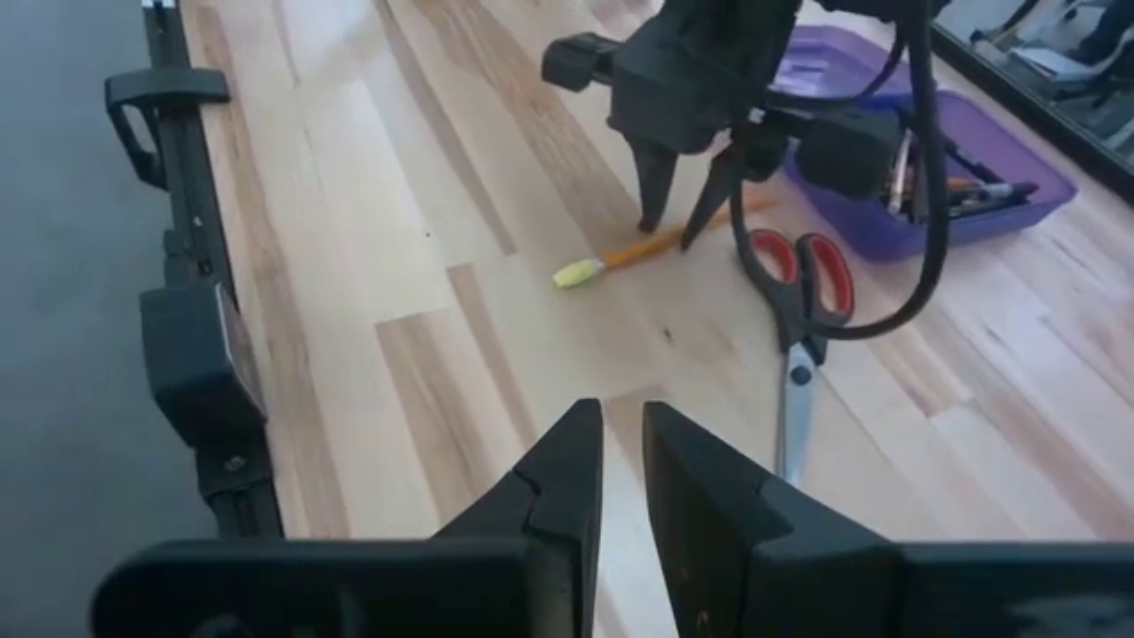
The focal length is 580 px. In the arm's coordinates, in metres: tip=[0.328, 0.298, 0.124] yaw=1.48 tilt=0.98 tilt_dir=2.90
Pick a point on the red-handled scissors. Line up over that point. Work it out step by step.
Red-handled scissors: at (800, 282)
Going straight down, the gripper lands at: (516, 575)
Gap right in the image ~ 0.161 m
Gap up in the image ~ 0.172 m
Image right, in the arm's axes = (cos(yaw), sin(yaw)) = (cos(1.48), sin(1.48)) = (0.091, 0.996)
Image up, in the arm's axes = (-sin(yaw), cos(yaw)) = (-0.996, 0.091)
Move = gap right * image right + gap up * image up = 0.161 * (0.091, 0.996) + 0.172 * (-0.996, 0.091) = (-0.157, 0.176) m
Goal = tip + move = (0.328, 0.298) + (-0.157, 0.176) = (0.171, 0.474) m
Length of the move = sqrt((-0.157)**2 + 0.176**2) = 0.236 m
Lined up before moving (within 0.02 m)? 0.236 >= 0.02, so no
